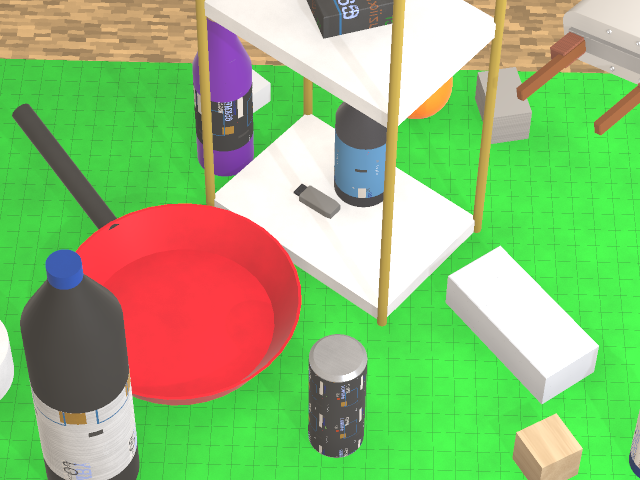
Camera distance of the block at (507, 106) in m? approx. 2.17 m
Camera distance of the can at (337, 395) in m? approx. 1.86 m
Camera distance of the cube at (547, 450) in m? approx. 1.90 m
